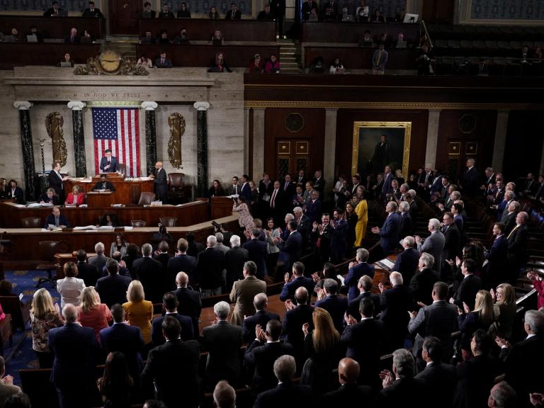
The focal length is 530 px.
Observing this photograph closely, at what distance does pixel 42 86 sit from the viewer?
1483cm

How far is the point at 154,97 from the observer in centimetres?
1531

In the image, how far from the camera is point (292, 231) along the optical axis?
9.52m

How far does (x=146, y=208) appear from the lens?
12.7 meters

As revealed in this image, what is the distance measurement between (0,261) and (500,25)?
59.3 feet

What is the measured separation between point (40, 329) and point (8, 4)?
15823mm

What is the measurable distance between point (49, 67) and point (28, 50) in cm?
150

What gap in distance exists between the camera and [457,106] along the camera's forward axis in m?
16.6

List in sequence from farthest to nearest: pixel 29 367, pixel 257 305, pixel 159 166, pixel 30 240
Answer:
pixel 159 166
pixel 30 240
pixel 29 367
pixel 257 305

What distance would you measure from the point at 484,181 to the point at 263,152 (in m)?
7.20

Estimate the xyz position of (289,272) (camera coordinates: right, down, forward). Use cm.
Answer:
(31, 121, 936)

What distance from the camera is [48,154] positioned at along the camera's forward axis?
15561mm

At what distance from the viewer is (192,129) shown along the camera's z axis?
632 inches

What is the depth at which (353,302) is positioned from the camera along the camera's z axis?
5.61 metres

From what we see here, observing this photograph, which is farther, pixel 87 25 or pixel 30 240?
pixel 87 25

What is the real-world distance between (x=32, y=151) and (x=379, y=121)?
412 inches

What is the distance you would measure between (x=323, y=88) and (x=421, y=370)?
11657mm

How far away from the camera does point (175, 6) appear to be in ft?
61.7

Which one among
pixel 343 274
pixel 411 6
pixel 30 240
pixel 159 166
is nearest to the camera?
pixel 343 274

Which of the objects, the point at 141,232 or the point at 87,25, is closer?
the point at 141,232

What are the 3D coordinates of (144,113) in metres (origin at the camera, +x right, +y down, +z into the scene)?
(-3.78, -2.67, 15.60)

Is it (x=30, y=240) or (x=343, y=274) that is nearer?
(x=343, y=274)

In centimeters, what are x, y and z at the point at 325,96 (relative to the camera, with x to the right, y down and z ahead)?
(163, -326, 1611)
